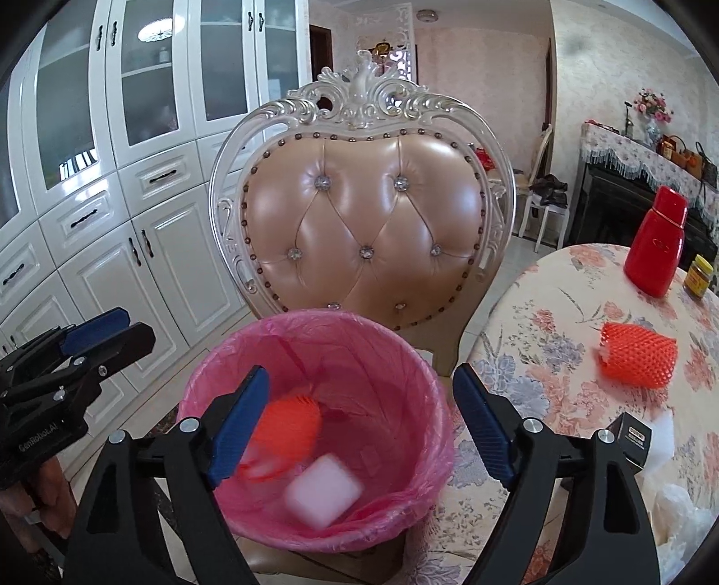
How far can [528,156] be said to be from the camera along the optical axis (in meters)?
2.83

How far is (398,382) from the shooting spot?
282mm

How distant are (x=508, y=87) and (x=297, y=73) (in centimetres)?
294.1

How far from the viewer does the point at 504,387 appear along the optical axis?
253mm

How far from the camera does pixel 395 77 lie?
0.37 m

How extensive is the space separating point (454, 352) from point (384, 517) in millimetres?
489

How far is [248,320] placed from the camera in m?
1.48

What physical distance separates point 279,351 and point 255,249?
0.23m

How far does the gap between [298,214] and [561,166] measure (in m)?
2.52

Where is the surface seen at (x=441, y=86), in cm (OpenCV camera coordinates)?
(112.6, -286.0, 296.1)

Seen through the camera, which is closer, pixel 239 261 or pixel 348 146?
pixel 348 146

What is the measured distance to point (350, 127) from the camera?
0.41 metres

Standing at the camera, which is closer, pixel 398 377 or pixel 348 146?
pixel 398 377

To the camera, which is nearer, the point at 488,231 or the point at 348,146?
the point at 348,146

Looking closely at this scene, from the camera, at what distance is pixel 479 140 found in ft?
1.29

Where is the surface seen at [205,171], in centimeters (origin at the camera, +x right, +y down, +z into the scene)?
(-68.5, -54.0, 102.2)

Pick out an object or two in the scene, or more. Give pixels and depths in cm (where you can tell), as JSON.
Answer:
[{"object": "floral-clothed table", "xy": [562, 315], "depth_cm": 33.1}, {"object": "orange foam net", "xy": [638, 355]}, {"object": "jar", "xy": [697, 276]}, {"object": "red flask", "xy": [655, 245]}]

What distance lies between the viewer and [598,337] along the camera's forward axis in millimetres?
287
